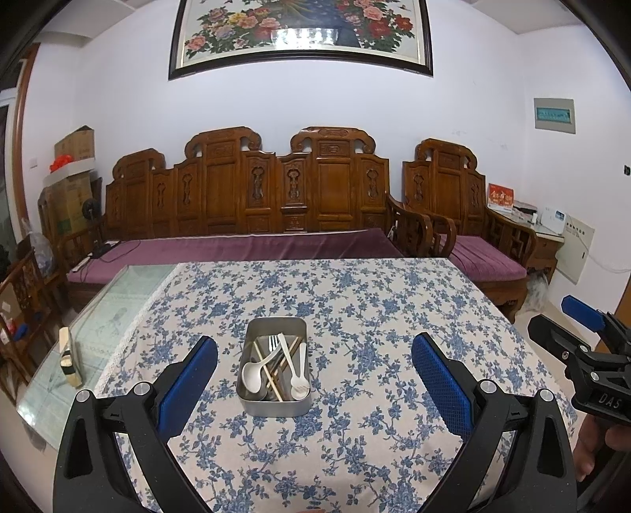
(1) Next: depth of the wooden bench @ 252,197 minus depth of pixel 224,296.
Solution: It's 0.75 m deeper.
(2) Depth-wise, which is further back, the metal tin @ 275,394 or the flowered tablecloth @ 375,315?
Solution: Farther: the flowered tablecloth
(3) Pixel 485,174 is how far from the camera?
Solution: Roughly 1.41 m.
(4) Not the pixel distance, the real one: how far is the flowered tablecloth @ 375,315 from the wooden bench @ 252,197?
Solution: roughly 1.13 m
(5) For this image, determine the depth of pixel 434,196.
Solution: I'd estimate 1.45 m.
